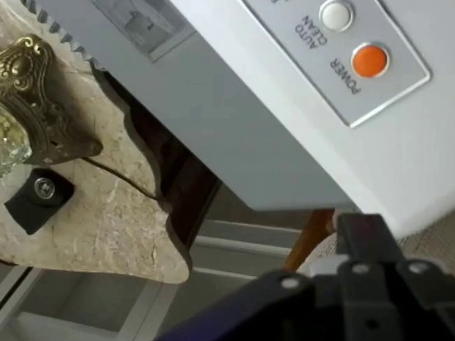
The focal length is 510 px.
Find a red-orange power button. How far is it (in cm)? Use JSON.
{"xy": [371, 55], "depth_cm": 22.9}
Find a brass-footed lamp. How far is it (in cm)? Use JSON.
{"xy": [2, 126], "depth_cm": 62.1}
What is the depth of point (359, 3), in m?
0.216
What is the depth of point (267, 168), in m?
0.343
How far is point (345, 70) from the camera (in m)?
0.236
